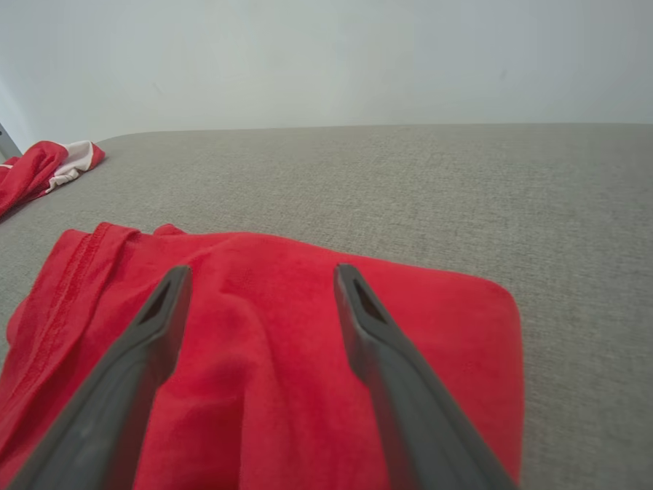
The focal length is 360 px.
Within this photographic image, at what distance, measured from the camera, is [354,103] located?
0.51 meters

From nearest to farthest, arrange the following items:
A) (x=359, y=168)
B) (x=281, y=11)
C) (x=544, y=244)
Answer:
1. (x=544, y=244)
2. (x=359, y=168)
3. (x=281, y=11)

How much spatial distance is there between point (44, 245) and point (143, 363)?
0.28m

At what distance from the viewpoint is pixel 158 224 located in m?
0.25

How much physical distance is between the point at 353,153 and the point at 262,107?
1.091 feet

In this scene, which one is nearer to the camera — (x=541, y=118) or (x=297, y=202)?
(x=297, y=202)

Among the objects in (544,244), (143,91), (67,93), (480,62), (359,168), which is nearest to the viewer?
(544,244)

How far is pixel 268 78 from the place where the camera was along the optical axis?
538mm

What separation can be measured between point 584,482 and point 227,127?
626mm

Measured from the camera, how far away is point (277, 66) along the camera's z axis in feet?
1.71

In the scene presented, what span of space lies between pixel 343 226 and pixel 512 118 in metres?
0.34

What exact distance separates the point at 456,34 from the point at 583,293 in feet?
1.21

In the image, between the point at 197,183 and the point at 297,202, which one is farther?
the point at 197,183

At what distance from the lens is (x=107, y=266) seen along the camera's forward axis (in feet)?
0.56

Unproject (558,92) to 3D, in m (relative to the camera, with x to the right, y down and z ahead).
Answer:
(0.247, -0.164, 0.421)

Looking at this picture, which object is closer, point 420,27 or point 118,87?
point 420,27

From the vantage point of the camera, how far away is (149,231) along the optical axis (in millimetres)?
248

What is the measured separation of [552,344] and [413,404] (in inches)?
4.00

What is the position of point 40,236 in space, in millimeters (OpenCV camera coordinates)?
(-250, -9, 278)

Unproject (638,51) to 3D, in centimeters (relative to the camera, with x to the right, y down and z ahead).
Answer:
(29.7, -18.5, 37.7)

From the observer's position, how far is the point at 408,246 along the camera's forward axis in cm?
19.6

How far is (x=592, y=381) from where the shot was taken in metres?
0.13

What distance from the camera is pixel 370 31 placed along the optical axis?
1.492ft
